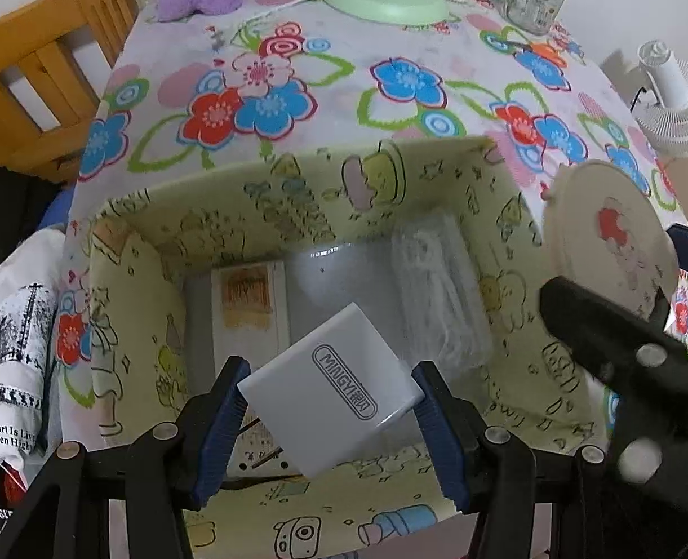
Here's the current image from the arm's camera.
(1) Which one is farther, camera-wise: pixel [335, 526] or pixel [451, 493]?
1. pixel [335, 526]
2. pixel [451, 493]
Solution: 1. pixel [335, 526]
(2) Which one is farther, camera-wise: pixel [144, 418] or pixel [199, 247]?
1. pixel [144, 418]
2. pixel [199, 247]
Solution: 2. pixel [199, 247]
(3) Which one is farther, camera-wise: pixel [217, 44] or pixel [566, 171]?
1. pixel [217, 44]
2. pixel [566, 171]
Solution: 1. pixel [217, 44]
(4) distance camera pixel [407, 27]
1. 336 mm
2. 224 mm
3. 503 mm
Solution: 1. 336 mm
